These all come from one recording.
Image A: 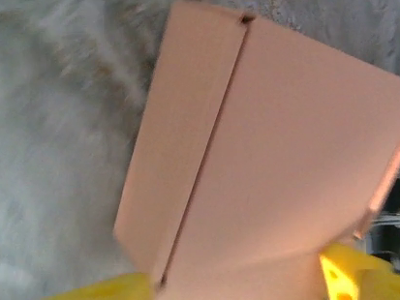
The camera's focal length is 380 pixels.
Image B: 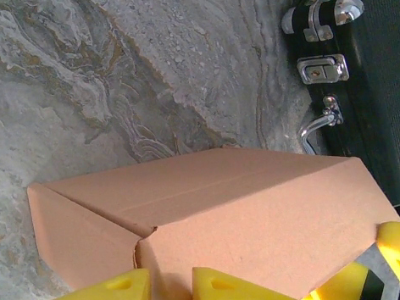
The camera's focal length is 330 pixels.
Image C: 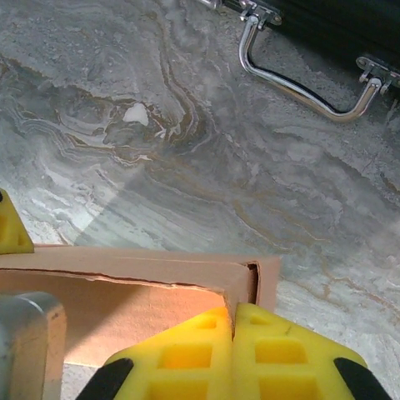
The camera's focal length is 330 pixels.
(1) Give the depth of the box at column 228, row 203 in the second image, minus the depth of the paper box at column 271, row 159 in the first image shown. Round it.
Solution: -3 cm
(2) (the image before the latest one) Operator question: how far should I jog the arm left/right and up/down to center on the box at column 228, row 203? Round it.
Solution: 2 cm to the right and 1 cm up
